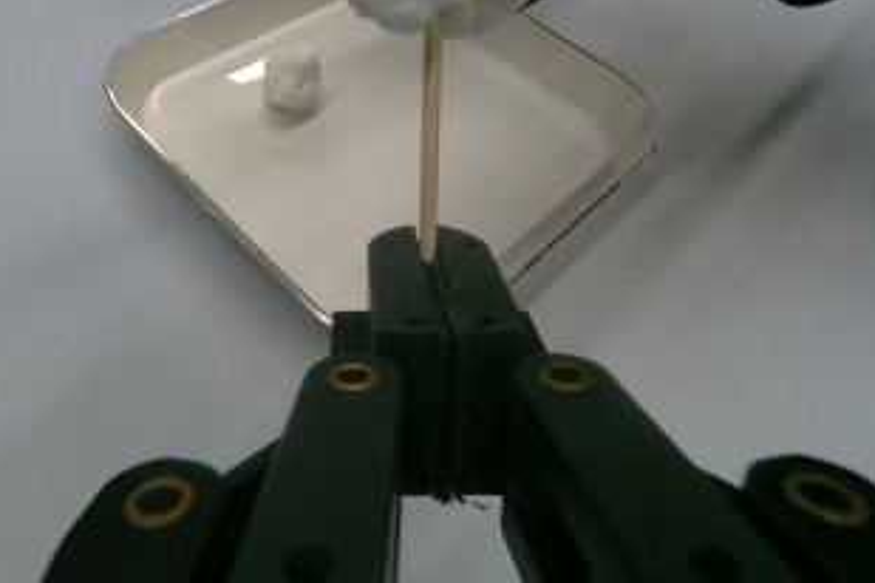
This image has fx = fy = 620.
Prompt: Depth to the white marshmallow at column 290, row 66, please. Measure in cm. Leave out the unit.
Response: 20.6

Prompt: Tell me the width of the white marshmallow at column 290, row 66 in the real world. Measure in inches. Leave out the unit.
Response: 0.8

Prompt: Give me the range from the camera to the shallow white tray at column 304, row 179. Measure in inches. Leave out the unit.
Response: 8.0

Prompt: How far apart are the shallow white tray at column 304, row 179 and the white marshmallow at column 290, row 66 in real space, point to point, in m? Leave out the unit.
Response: 0.039

